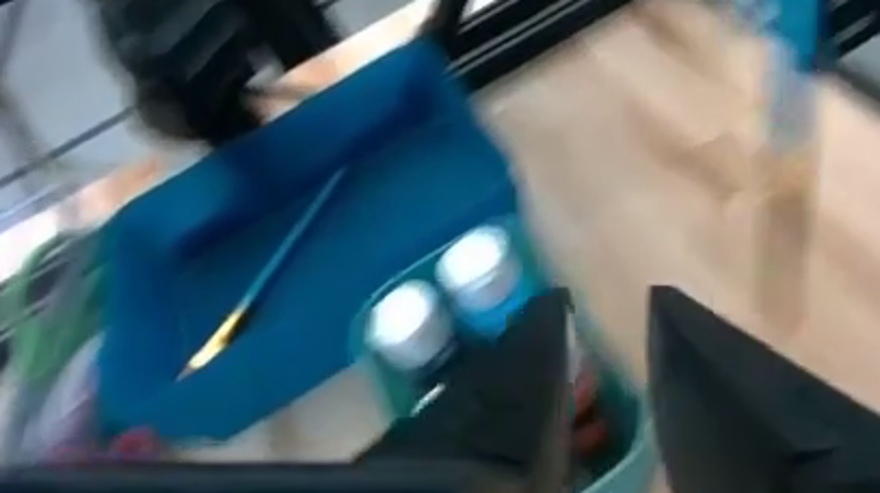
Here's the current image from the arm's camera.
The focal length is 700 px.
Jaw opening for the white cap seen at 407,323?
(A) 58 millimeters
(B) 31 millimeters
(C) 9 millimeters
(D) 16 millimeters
B
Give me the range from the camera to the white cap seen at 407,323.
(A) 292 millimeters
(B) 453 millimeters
A
